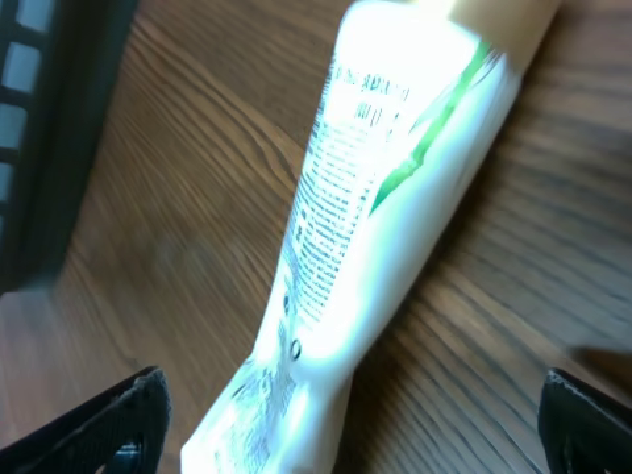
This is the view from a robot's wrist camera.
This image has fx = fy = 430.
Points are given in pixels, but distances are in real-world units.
Prompt: Could you work out the distance between the point at (x=175, y=381) and the point at (x=611, y=115)?
Response: roughly 21.7 centimetres

Prompt: Camera distance of the point at (x=595, y=200)?
Response: That's 10.3 centimetres.

Prompt: Which is further into the scene, the point at (x=498, y=100) or the point at (x=175, y=381)?
Response: The point at (x=175, y=381) is farther.

